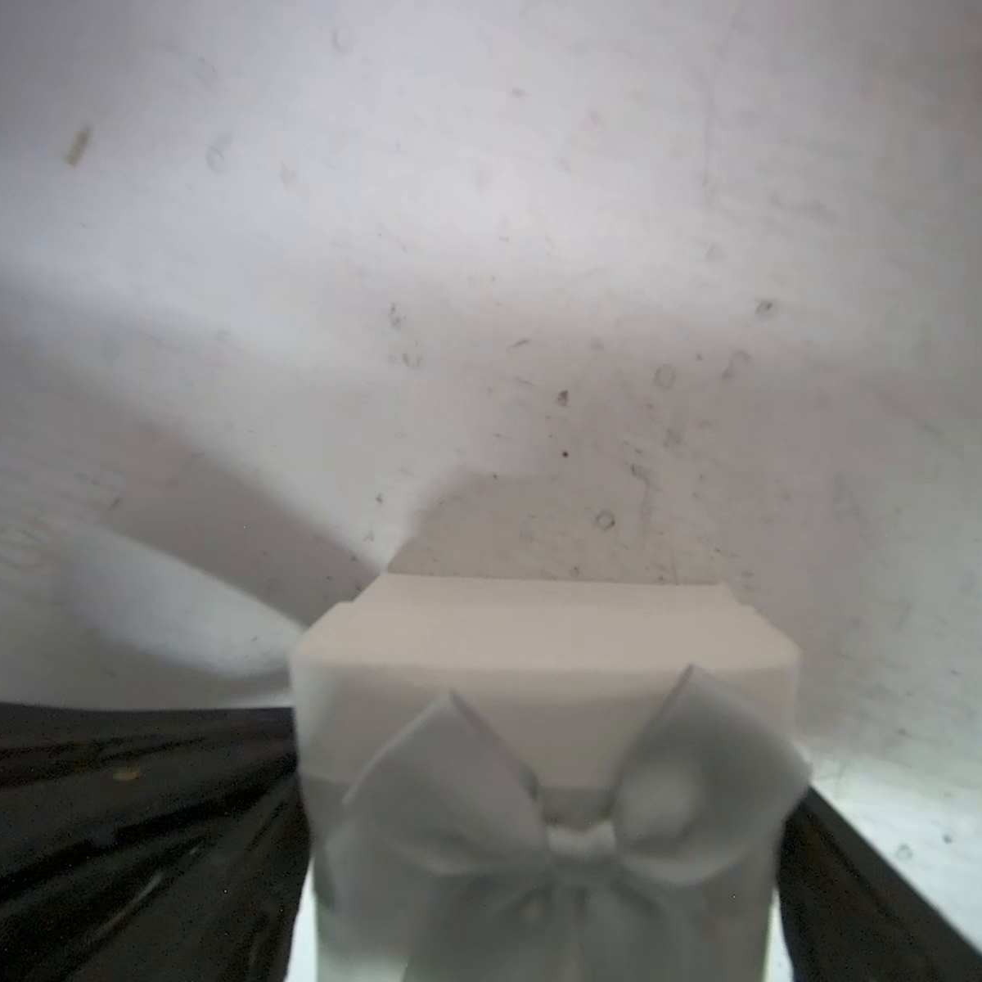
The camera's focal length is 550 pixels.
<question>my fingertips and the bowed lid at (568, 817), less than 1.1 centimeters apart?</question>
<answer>No</answer>
